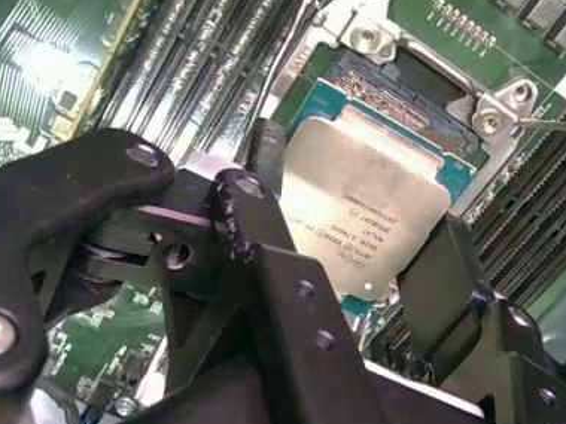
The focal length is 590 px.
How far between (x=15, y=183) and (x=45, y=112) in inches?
4.56

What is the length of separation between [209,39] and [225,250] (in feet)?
0.316

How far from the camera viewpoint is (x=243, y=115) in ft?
0.610

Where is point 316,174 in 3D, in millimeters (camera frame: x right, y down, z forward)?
(8, -9, 140)

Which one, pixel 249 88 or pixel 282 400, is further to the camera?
pixel 249 88

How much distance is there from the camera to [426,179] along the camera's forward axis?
14.0cm

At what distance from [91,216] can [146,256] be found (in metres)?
0.019

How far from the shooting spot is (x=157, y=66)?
17.9 cm

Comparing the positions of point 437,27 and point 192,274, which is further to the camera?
point 437,27

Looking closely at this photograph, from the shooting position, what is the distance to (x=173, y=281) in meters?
0.107

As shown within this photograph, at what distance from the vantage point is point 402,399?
0.084 m

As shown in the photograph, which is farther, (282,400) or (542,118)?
(542,118)

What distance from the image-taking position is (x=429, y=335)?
5.12 inches

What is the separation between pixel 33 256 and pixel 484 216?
15.8cm

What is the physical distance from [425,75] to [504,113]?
2.8cm

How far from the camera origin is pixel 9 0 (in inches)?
6.92

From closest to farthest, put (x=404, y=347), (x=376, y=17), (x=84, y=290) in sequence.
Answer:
1. (x=84, y=290)
2. (x=376, y=17)
3. (x=404, y=347)

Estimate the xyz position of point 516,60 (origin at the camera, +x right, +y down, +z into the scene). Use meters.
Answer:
(0.071, -0.046, 0.177)

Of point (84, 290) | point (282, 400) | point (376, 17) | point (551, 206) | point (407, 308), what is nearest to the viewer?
point (282, 400)

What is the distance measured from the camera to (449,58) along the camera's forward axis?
178 mm

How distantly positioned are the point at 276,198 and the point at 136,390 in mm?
155

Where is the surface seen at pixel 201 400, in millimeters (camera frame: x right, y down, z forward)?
(-9, 22, 69)

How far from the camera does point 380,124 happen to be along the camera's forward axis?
0.460ft
